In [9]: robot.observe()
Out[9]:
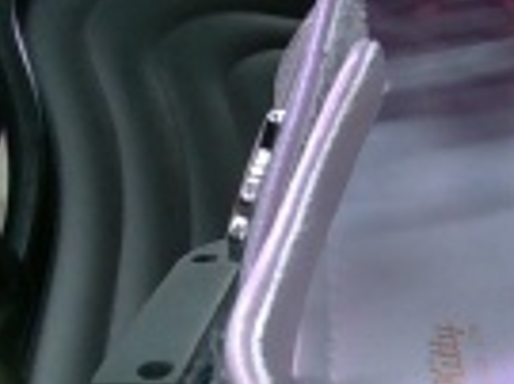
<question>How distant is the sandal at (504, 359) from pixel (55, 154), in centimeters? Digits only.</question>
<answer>18.3</answer>
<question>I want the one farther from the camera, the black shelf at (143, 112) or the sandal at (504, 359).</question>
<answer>black shelf</answer>
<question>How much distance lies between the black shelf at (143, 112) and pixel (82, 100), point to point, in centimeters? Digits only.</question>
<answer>1.9</answer>
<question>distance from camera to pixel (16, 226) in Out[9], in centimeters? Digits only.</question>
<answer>23.1</answer>
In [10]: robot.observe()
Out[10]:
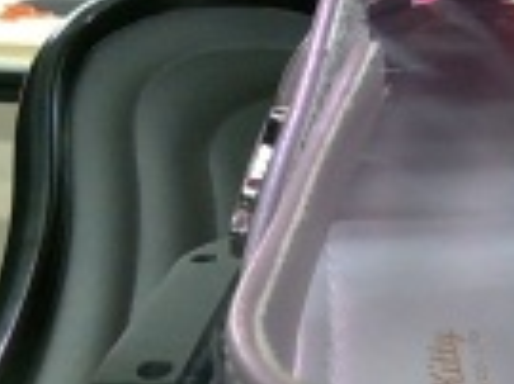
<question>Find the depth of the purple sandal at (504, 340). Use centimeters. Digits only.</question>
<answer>11.2</answer>
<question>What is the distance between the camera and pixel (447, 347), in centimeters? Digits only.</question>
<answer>11.2</answer>
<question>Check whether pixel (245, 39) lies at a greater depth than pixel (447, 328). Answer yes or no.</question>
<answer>Yes</answer>
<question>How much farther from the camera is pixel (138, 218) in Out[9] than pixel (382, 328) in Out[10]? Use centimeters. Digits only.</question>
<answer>13.1</answer>
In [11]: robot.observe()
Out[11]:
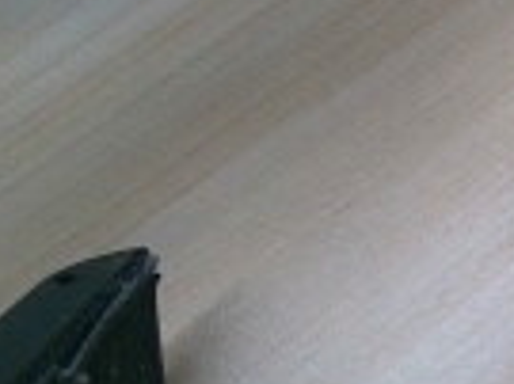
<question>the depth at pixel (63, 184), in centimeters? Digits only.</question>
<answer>12.5</answer>
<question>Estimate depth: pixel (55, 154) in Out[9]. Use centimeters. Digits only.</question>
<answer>26.3</answer>
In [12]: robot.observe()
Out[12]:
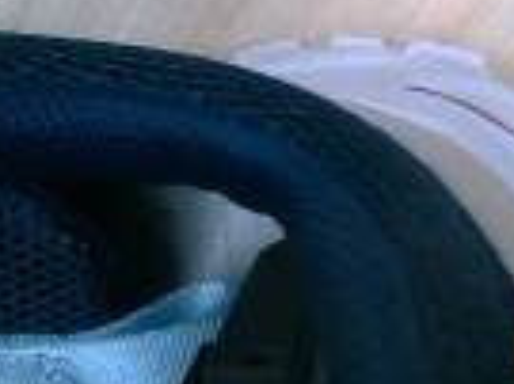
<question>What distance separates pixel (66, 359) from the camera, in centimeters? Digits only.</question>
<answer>10.1</answer>
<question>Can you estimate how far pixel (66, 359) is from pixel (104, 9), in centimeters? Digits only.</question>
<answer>7.6</answer>
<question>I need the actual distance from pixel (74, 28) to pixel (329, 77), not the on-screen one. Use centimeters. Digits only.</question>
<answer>4.7</answer>
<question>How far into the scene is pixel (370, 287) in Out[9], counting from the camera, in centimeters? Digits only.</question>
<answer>12.3</answer>
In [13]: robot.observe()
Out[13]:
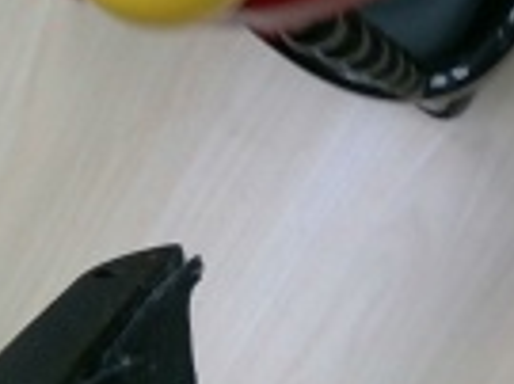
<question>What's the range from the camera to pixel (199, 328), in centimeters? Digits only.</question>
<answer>50.0</answer>
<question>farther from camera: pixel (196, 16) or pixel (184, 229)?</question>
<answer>pixel (184, 229)</answer>
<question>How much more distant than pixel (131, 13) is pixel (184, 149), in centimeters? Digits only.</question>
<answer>37.0</answer>
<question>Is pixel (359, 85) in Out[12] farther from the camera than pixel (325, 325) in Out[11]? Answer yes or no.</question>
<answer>Yes</answer>
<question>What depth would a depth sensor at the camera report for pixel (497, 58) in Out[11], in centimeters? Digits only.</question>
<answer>12.7</answer>
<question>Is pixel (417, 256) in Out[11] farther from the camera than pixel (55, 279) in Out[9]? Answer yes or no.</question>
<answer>No</answer>
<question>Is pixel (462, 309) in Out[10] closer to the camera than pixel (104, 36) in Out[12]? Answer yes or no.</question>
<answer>Yes</answer>
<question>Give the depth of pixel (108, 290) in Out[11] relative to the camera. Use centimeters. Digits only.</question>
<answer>8.5</answer>
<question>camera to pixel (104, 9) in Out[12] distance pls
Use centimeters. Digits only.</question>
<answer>15.7</answer>
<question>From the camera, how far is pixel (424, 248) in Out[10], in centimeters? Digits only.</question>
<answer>13.1</answer>
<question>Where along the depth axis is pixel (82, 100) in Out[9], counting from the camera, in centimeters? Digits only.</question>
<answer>28.1</answer>
